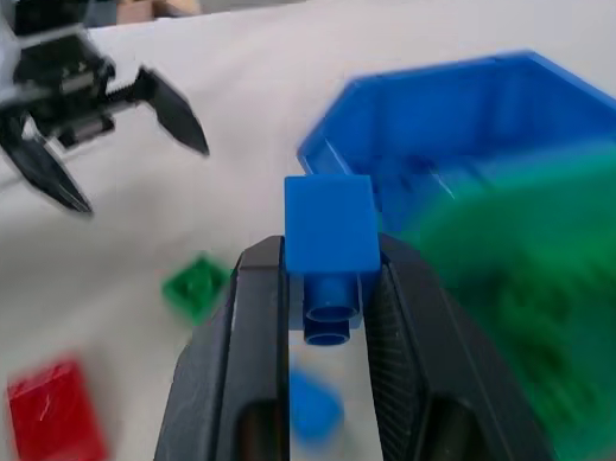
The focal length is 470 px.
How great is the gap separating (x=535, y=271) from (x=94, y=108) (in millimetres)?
269

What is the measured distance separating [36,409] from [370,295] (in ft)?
0.636

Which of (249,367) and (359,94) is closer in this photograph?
(249,367)

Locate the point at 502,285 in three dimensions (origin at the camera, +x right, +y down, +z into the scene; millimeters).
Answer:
(98, 27, 239)

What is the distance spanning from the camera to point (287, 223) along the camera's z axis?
0.086 meters

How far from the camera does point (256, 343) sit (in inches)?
2.53

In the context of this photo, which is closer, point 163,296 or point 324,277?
point 324,277

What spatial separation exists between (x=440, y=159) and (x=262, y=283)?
0.293 m

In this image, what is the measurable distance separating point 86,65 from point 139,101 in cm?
4.7

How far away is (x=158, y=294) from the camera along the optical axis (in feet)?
0.931

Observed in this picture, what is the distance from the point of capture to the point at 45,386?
0.216 m

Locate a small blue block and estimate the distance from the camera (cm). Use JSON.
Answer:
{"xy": [330, 238], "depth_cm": 8.5}

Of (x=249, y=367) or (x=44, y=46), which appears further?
(x=44, y=46)

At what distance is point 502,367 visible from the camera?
62mm

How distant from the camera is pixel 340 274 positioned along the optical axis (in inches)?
3.24

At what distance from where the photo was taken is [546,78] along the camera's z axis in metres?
0.317

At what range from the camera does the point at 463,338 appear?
6.5 cm

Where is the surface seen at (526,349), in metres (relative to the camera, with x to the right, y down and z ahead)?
(0.099, 0.054, 0.215)
